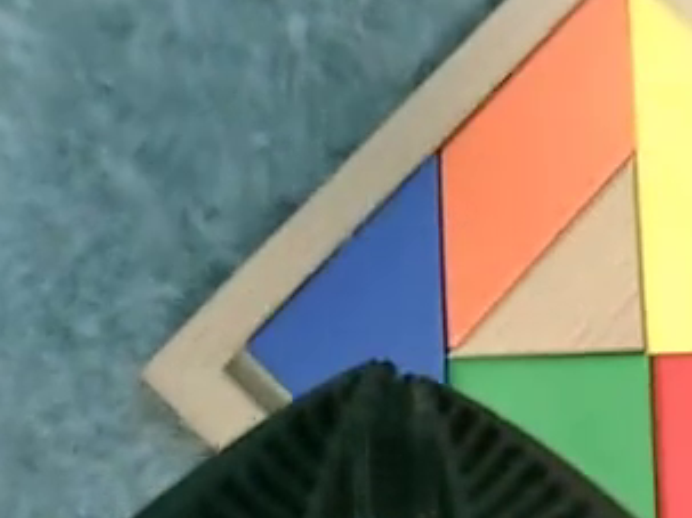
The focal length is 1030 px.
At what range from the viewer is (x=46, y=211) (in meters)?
0.191

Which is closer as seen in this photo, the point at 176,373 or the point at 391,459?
the point at 391,459

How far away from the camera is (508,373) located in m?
0.176

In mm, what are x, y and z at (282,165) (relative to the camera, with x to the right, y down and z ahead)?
(-12, -17, 191)

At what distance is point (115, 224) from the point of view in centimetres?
19.1

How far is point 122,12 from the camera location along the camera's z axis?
195 mm

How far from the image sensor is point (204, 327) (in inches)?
7.18

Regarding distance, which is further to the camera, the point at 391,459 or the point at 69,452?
the point at 69,452

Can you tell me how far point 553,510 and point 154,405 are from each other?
104mm

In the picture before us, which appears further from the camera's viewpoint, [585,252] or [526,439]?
[585,252]

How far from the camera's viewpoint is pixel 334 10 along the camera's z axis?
193mm

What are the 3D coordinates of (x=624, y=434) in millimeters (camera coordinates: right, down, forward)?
(48, 30, 174)

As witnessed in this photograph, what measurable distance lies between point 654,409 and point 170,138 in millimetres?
99

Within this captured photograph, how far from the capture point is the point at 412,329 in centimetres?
18.0

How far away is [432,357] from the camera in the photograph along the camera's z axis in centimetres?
17.9

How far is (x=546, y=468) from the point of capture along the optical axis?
104 millimetres

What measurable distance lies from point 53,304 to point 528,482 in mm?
111

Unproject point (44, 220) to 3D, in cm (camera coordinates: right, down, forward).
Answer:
(-5.3, -0.7, 19.1)

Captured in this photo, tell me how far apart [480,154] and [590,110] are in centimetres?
2.1

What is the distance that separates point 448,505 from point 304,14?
0.116 meters
